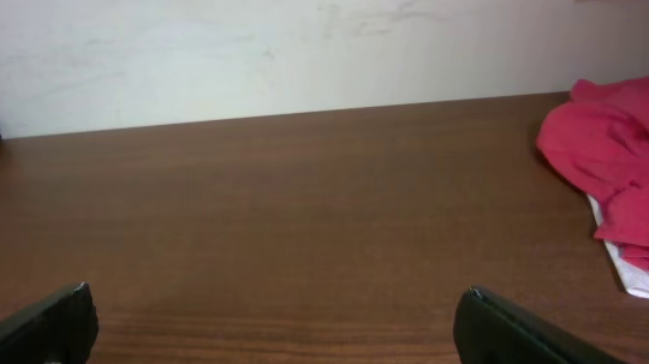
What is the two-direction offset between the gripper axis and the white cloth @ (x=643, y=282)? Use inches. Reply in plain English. To line the gripper up with the white cloth @ (x=643, y=282) in its own frame, it should move 10.3 inches to the right and 4.8 inches down.
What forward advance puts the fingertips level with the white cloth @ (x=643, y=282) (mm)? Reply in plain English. Along the gripper's pointing direction, the white cloth @ (x=643, y=282) lies ahead of the fingertips by 145 millimetres.
